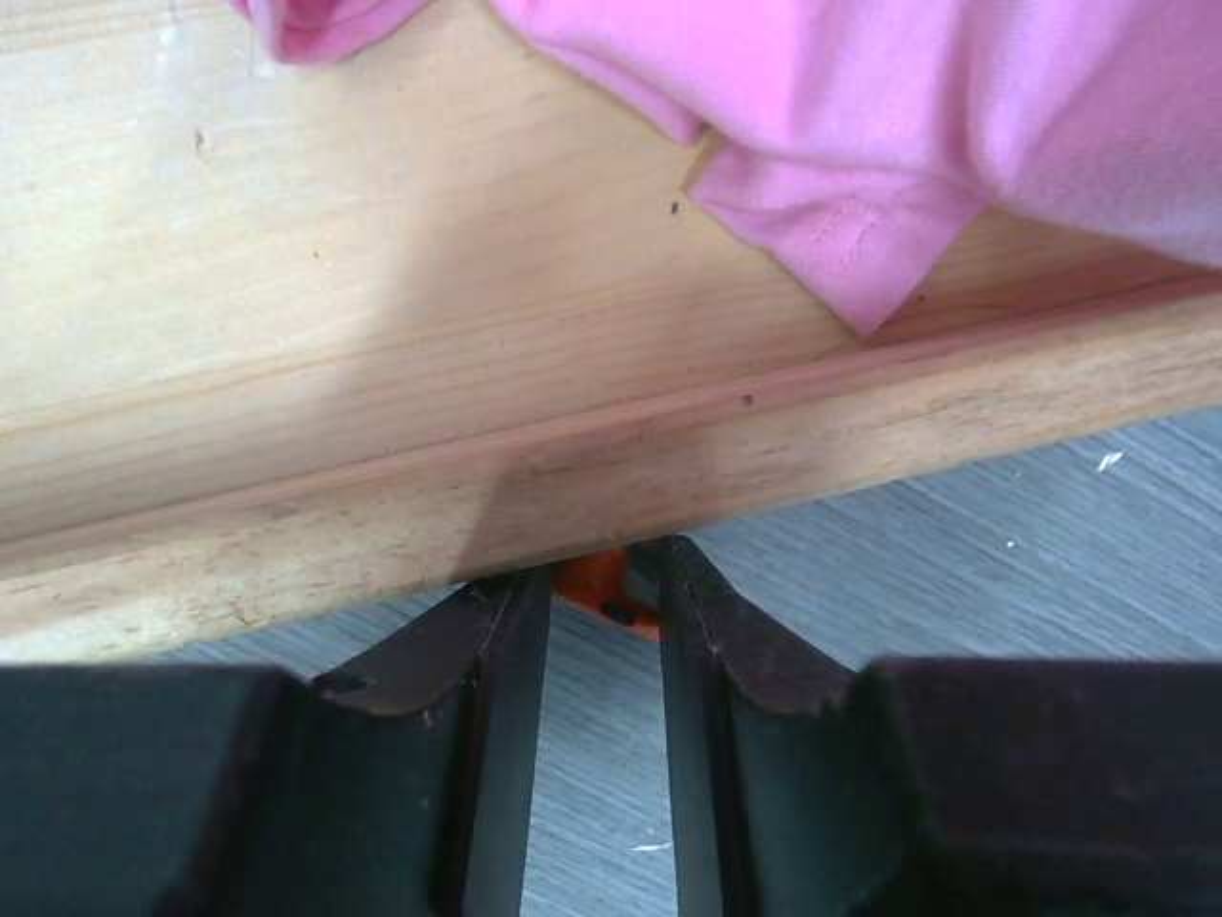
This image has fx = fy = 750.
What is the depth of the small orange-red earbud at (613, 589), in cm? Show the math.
Real span ~ 1.3 cm
Endpoints: (602, 617), (627, 555)
Span in pixels = sqrt((627 - 602)**2 + (617 - 555)**2) = 67 px
Depth = focal length * real span / span in pixels = 750 * 1.3 / 67 = 14.6 cm
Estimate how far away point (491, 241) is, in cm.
13.9
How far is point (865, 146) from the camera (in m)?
0.117
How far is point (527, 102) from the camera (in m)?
0.137
